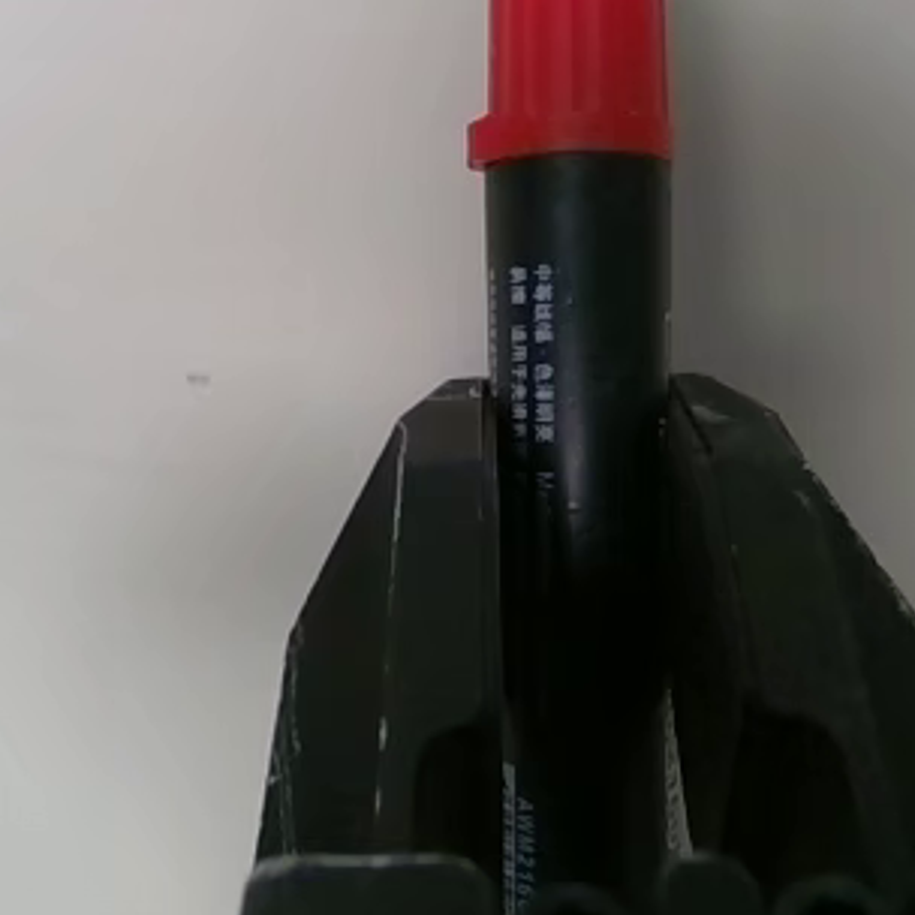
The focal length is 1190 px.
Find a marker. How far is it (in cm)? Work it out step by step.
Location: (570, 142)
Edge pixels: (492, 368), (666, 368)
Size in pixels = 666 - 492 = 174 px
True size ≈ 1.7 cm
Distance from the camera = focal length × true size / size in pixels = 1190 × 1.7 / 174 = 11.6 cm
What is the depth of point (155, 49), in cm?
15.5
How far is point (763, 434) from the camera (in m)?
0.11
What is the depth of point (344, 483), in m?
0.16
